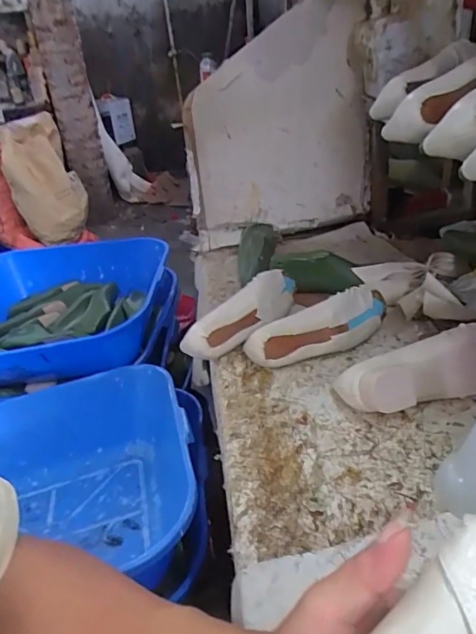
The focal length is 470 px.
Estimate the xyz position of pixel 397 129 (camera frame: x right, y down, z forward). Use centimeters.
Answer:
(19.1, -22.5, 56.9)

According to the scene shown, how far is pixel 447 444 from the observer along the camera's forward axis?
53.5 cm

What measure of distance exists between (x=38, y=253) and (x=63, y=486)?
0.793 metres

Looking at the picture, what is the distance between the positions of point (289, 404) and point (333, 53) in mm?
660

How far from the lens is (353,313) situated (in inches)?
26.52

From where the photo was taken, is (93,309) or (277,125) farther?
(93,309)

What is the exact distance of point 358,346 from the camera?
2.273 ft

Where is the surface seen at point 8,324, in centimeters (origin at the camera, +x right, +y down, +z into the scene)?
(-62.8, 2.0, 129.5)

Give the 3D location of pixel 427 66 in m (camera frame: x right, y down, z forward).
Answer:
(0.252, -0.334, 0.632)

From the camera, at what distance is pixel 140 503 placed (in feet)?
2.898

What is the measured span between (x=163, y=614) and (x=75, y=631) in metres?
0.057

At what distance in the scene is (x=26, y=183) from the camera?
2.438m

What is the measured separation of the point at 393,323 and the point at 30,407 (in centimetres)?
78.8

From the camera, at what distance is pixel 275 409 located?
60.5 centimetres

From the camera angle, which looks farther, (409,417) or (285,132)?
(285,132)

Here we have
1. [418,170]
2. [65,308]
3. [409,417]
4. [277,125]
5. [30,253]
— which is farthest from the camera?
[30,253]

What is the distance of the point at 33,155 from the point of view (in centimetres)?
247.0

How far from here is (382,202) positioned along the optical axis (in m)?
1.025

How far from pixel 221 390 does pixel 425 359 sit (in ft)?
0.868

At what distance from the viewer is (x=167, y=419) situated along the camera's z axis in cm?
100.0

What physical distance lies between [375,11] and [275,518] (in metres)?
0.792

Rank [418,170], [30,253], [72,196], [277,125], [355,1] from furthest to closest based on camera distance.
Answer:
[72,196] > [30,253] > [418,170] > [277,125] > [355,1]

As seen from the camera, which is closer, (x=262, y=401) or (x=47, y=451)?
(x=262, y=401)
